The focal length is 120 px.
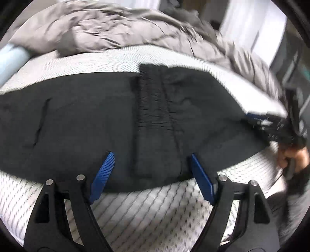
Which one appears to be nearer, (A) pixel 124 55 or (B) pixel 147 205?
(B) pixel 147 205

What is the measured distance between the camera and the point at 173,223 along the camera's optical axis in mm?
90

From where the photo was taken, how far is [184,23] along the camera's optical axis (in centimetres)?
57.8

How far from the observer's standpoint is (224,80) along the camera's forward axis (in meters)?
0.473

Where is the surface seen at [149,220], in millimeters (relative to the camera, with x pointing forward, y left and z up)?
(91, 2, -99)

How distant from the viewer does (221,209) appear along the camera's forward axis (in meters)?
0.044

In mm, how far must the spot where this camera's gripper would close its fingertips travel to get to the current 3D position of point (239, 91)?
555

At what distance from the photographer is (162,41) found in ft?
1.836

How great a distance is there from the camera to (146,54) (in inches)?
19.49

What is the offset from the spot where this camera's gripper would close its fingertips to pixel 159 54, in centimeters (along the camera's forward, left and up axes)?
(39.3, -4.0, 37.3)

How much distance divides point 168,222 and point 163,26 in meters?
0.830

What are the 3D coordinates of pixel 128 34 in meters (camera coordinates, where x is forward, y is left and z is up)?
(0.486, 0.121, 0.459)

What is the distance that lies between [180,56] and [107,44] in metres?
0.383

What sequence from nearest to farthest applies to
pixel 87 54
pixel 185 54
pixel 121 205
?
pixel 121 205, pixel 87 54, pixel 185 54

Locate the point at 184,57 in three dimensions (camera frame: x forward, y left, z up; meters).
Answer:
(0.561, -0.177, 0.353)

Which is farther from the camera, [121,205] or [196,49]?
[196,49]

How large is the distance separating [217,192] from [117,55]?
545 millimetres

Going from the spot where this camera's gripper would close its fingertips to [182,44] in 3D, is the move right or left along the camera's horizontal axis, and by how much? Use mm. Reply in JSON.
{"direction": "right", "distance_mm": 175}

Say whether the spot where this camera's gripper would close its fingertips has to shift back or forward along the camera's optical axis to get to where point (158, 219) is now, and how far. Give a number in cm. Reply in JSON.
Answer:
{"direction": "back", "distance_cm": 3.9}

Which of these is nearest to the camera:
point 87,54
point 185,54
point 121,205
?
point 121,205

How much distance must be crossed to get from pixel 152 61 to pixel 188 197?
479 mm

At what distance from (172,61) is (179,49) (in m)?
0.144

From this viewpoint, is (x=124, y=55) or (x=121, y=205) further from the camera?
(x=124, y=55)

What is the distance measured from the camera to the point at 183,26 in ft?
1.866

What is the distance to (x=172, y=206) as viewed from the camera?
104mm

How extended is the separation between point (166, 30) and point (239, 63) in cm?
47.8

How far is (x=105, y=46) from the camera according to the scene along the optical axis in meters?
0.442
